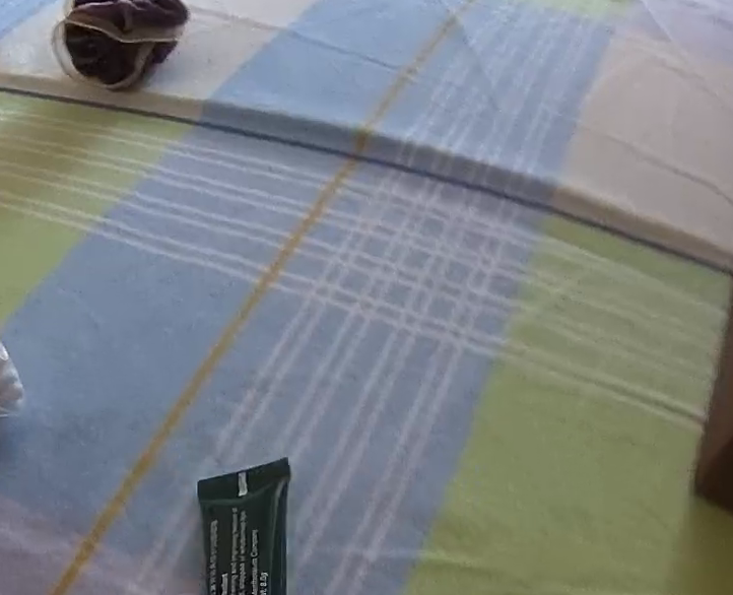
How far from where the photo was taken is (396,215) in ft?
0.855

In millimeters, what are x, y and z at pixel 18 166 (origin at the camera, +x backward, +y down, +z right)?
(-279, -57, -136)

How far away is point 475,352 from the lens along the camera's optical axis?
219mm

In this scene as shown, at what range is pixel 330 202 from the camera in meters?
0.264

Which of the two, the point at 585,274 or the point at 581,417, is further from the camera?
the point at 585,274

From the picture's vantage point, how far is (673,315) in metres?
0.235

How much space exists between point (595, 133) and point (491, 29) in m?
0.091

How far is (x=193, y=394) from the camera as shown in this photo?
204mm

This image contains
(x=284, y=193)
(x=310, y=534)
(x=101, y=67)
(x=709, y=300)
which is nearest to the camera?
(x=310, y=534)

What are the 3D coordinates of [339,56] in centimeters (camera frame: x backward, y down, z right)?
(-33.3, -11.0, -0.9)

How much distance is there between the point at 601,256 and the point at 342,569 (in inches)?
5.58

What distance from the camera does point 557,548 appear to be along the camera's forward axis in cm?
17.7

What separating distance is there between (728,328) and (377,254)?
0.388 ft

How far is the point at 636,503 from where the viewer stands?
18.7cm

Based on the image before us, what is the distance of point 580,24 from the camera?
37.1 centimetres

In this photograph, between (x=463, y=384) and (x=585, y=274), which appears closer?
(x=463, y=384)

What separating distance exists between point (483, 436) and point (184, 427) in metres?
0.080

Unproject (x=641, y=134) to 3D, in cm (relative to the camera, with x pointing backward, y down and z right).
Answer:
(-30.4, -7.2, 11.7)

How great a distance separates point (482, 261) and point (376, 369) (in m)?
0.058

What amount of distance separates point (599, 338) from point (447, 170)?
0.088 meters

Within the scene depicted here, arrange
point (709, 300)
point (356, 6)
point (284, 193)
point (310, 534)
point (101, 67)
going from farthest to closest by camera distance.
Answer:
point (356, 6)
point (101, 67)
point (284, 193)
point (709, 300)
point (310, 534)

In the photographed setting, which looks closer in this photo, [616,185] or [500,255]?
[500,255]

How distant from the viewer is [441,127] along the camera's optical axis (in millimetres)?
297
